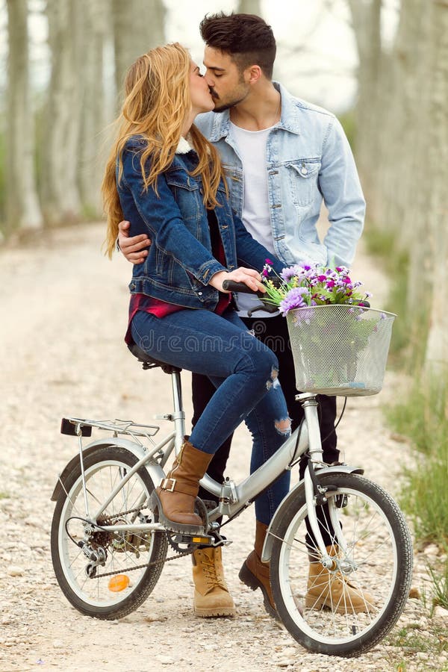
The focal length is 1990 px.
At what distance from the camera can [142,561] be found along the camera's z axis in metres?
7.79

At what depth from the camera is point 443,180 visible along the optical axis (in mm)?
16844

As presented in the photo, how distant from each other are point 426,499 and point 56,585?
7.38ft

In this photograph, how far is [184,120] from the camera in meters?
7.41

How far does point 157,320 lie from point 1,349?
1440 cm

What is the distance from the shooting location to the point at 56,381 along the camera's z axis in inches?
731

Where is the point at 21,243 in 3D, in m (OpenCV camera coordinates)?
(-4.32, -1.98, 42.47)

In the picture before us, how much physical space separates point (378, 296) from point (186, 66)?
20.3m

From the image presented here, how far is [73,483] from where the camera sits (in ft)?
26.8

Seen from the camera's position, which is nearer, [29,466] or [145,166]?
[145,166]

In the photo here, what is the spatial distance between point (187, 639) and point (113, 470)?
34.7 inches

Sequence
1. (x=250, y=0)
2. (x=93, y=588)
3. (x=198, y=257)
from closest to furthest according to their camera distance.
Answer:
(x=198, y=257) < (x=93, y=588) < (x=250, y=0)

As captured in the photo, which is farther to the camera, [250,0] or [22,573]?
[250,0]

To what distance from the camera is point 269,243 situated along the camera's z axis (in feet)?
26.2

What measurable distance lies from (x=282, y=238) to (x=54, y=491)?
4.80ft

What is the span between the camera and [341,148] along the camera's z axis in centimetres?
805

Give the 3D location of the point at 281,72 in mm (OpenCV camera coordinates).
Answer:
(1804, -8314, 62937)

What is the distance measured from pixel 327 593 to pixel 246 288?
1649 mm

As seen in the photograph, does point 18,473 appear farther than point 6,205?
No

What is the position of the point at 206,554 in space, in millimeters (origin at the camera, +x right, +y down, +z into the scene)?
(-72, 901, 8219)

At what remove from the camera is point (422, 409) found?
46.6 feet

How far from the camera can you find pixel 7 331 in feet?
77.9

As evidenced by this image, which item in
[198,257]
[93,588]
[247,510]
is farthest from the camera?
[247,510]
